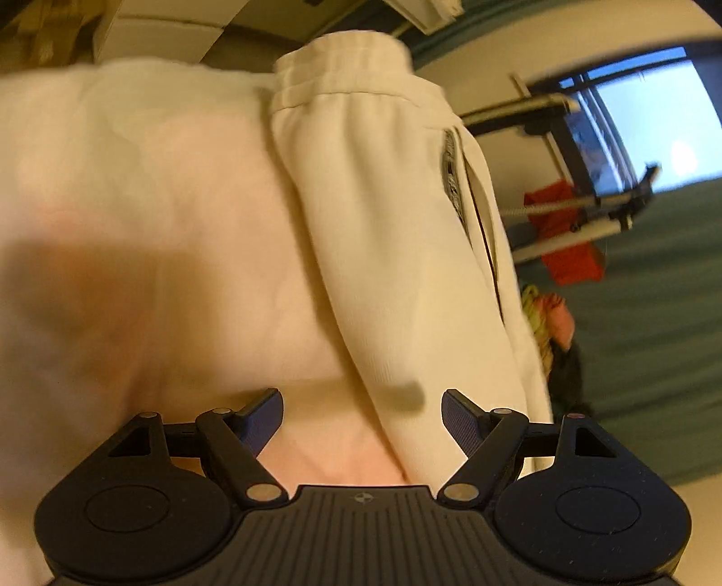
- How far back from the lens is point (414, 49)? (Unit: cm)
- About 118.3 cm from the camera.
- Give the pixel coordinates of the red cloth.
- (573, 264)
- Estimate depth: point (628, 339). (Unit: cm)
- It's roughly 123.9 cm from the lens.
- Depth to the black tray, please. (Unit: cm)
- There isn't a black tray in this view.
